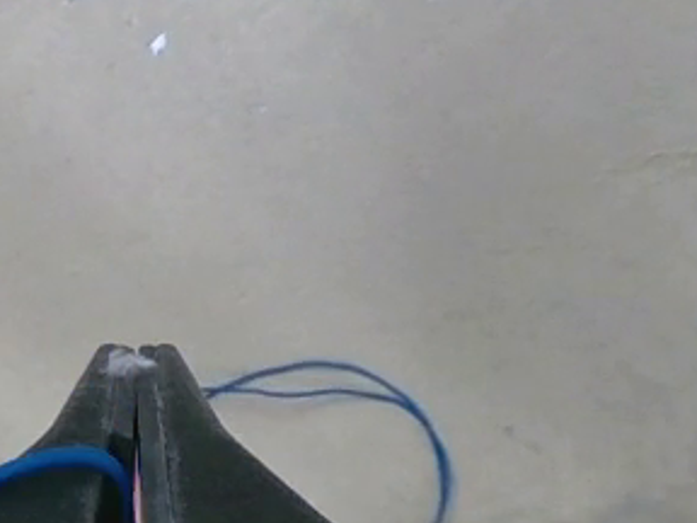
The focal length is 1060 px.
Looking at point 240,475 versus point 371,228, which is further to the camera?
point 371,228

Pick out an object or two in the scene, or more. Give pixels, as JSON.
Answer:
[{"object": "thin blue cord", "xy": [325, 366]}]

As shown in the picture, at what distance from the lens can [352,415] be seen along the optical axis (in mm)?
308

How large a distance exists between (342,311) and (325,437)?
3.7cm

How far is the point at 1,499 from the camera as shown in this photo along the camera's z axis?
85 mm

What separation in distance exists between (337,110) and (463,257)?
0.056 meters

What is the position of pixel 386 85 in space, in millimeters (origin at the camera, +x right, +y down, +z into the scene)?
(10, -51, 313)

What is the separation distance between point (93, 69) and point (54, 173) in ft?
0.113

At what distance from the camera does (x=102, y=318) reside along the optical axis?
0.314 m

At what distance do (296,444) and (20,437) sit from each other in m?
0.085

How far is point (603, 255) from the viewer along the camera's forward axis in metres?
0.307

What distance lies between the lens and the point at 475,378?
1.007ft

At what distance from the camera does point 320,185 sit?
1.026ft

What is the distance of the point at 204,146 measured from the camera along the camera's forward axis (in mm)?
315

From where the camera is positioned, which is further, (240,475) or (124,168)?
(124,168)

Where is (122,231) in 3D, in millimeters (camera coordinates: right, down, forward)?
(-69, -9, 315)

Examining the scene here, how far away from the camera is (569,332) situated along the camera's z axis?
0.306 meters

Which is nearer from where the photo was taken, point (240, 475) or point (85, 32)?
point (240, 475)
